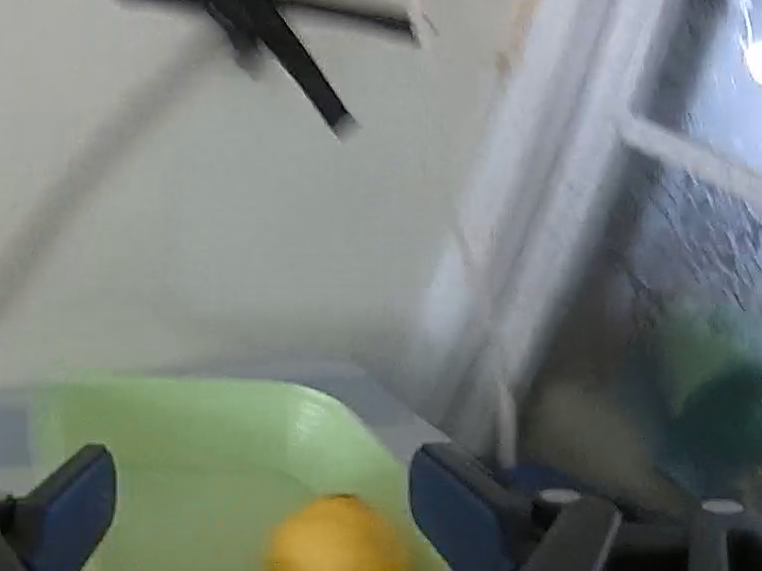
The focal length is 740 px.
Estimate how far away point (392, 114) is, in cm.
50.4
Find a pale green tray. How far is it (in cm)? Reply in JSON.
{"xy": [197, 430], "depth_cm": 39.4}
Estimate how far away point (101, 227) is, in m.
0.421
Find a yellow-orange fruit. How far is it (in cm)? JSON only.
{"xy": [336, 554], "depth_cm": 29.3}
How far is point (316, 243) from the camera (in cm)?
52.4
